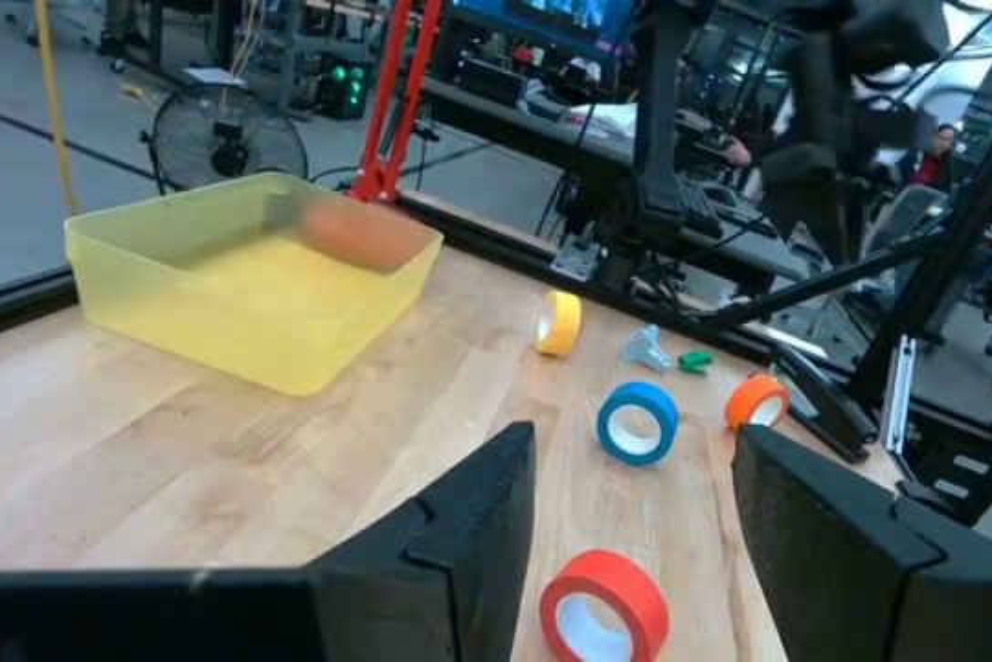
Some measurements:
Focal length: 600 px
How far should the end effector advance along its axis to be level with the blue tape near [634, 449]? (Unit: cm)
Still 31.9 cm.
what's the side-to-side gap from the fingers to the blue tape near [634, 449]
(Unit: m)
About 0.035 m to the right, I think.
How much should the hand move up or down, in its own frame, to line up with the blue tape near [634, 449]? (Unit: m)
It's 0.190 m down in the gripper's frame.
